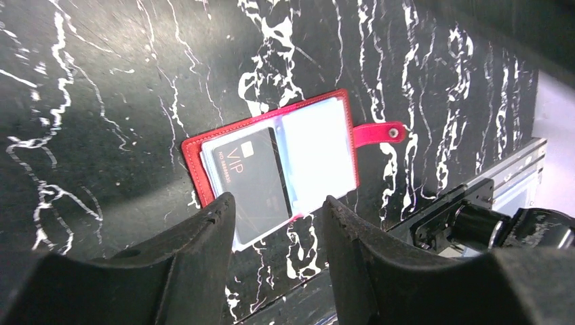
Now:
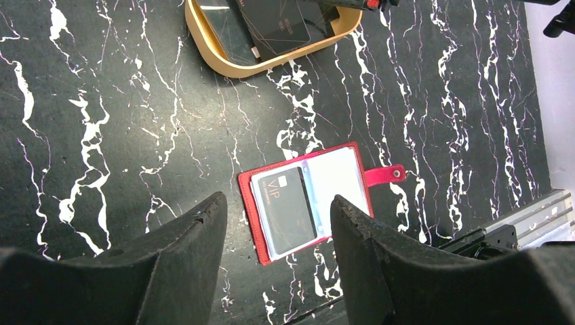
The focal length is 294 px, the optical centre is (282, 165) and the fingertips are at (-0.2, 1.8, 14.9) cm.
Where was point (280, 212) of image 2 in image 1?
[245, 191]
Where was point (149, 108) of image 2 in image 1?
[5, 32]
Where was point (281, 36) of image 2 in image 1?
out of view
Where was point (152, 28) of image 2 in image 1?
out of view
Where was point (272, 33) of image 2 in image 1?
out of view
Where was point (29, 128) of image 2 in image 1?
out of view
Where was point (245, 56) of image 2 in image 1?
out of view
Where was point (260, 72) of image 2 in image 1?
out of view
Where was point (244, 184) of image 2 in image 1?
[191, 155]
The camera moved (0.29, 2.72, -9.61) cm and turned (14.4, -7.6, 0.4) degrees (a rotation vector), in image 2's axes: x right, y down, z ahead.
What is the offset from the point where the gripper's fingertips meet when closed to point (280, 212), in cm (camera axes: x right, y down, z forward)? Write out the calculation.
In image 1: (245, 191)
Lens distortion: small
Without the rotation = (245, 191) rotated by (-14.4, 7.6, -0.4) degrees = (284, 269)
Disparity in y = 269 - 212 = 57 px
Pixels from centre = 269 - 165 = 104 px
Depth = (focal length * move down - pixels from centre * move ahead) / disparity = (294 * 2.72 - 104 * (-9.61)) / 57 = (799.68 - (-999.44)) / 57 = 1799.12 / 57 = 31.6 cm
Right of the camera = (x - centre x) * depth / focal length = (280 - 282) * 31.6 / 294 = -0.2 cm
Down from the camera = (y - centre y) * depth / focal length = (212 - 165) * 31.6 / 294 = 5.1 cm
From the fingertips = (right, down, depth) - fingertips = (-0.2, 5.1, 31.6) - (-0.2, 1.8, 14.9) = (0.0, 3.3, 16.7) cm
Between the fingers? no
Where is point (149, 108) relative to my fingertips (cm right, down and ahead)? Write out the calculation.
In image 1: (5, 32)
Lens distortion: small
Without the rotation = (5, 32) rotated by (-14.4, 7.6, -0.4) degrees = (86, 124)
Disparity in x = 86 - 149 = -63 px
Pixels from centre = 86 - 282 = -196 px
Depth = (focal length * move right - pixels from centre * move ahead) / disparity = (294 * 0.29 - (-196) * (-9.61)) / (-63) = (85.26 - 1883.56) / (-63) = -1798.3 / (-63) = 28.5 cm
Right of the camera = (x - centre x) * depth / focal length = (149 - 282) * 28.5 / 294 = -12.9 cm
Down from the camera = (y - centre y) * depth / focal length = (108 - 165) * 28.5 / 294 = -5.5 cm
From the fingertips = (right, down, depth) - fingertips = (-12.9, -5.5, 28.5) - (-0.2, 1.8, 14.9) = (-12.7, -7.3, 13.6) cm
Between the fingers? no
